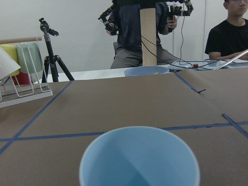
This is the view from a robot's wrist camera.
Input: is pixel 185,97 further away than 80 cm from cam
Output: No.
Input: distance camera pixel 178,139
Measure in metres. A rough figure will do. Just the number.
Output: 0.19
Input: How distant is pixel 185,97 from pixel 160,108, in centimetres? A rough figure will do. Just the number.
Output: 9
